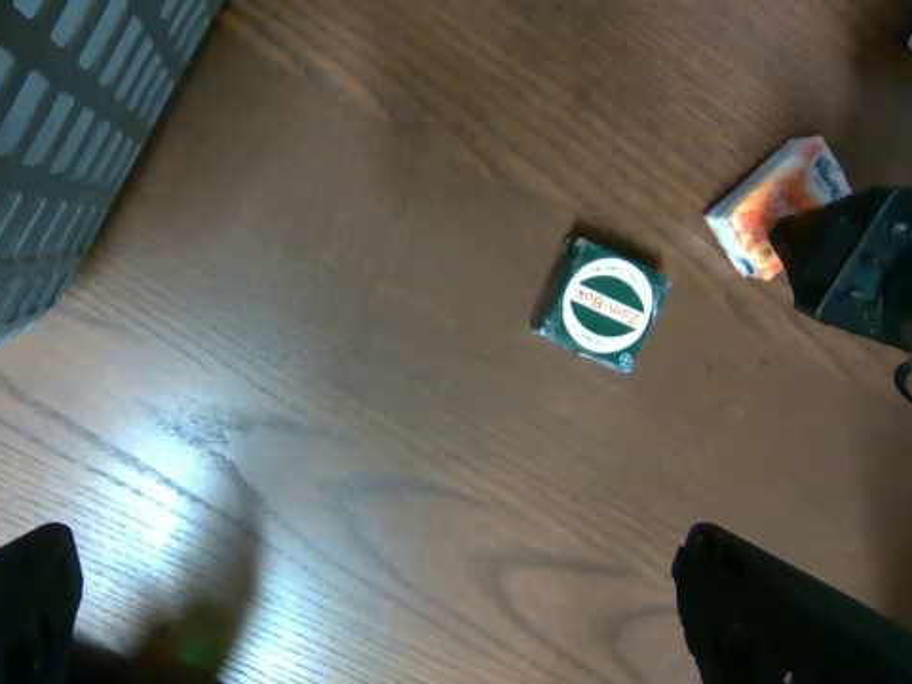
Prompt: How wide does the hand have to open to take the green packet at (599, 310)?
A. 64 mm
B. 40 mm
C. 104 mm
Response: A

